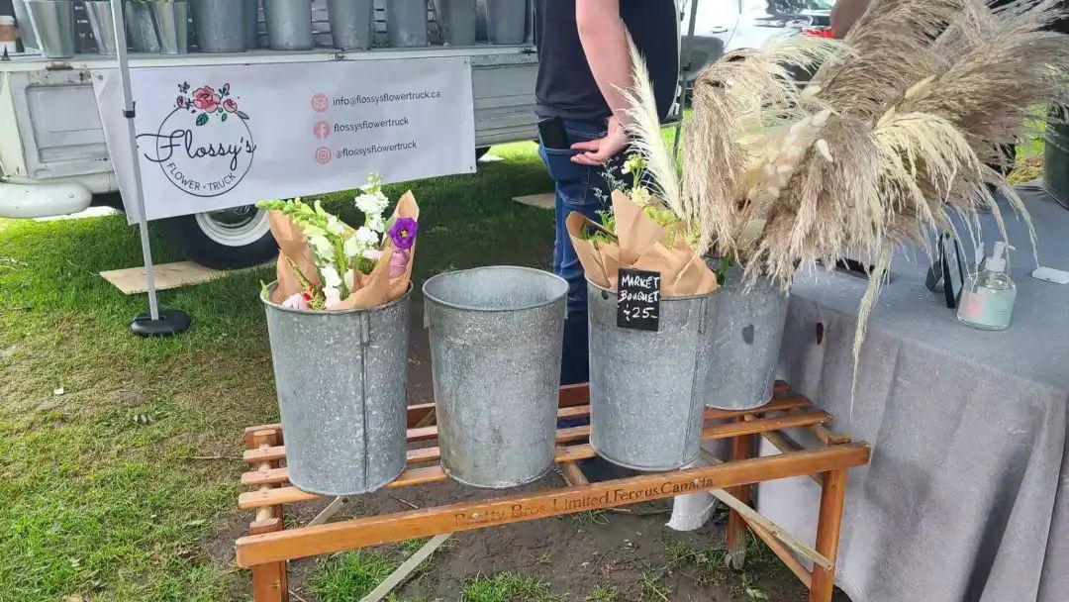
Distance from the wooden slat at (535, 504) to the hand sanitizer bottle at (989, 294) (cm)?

approx 106.8 cm

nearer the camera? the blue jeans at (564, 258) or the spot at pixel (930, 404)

Closer: the spot at pixel (930, 404)

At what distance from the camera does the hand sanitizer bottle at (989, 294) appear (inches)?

The camera is 90.8 in from the hand sanitizer bottle at (989, 294).

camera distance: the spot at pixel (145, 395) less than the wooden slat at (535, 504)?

nope

